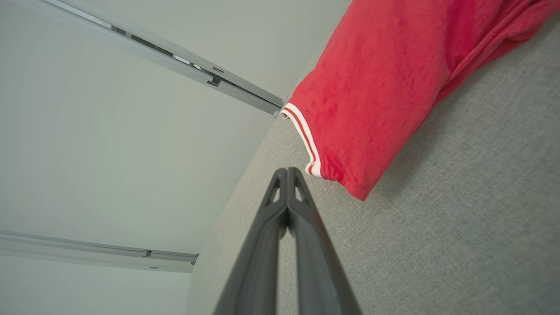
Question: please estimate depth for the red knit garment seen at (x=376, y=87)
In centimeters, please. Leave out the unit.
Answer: 17.1

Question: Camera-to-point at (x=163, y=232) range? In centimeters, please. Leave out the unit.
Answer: 114.0

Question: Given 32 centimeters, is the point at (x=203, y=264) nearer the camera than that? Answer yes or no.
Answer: no

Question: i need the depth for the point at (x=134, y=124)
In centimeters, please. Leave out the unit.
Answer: 76.2

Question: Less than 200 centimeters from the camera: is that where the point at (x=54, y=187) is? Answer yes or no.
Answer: yes

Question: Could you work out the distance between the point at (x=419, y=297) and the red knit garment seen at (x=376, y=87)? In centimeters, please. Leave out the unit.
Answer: 16.3

